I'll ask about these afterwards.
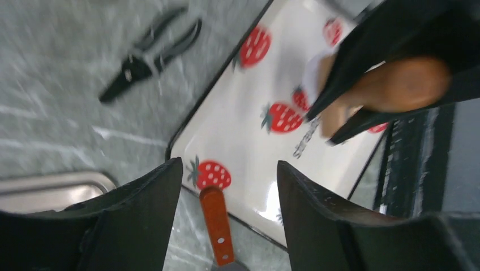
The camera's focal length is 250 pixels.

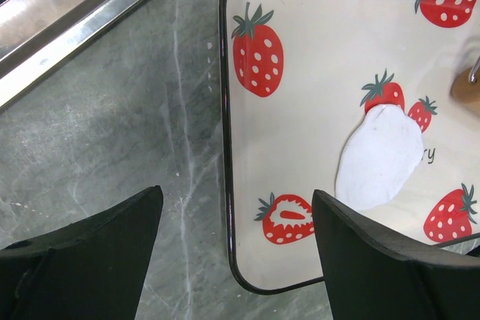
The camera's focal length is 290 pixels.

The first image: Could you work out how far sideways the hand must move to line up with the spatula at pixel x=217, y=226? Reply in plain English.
0.017 m left, more or less.

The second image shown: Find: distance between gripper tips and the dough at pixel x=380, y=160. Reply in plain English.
I estimate 0.176 m.

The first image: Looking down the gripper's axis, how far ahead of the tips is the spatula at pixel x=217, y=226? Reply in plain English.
It's 0.011 m.

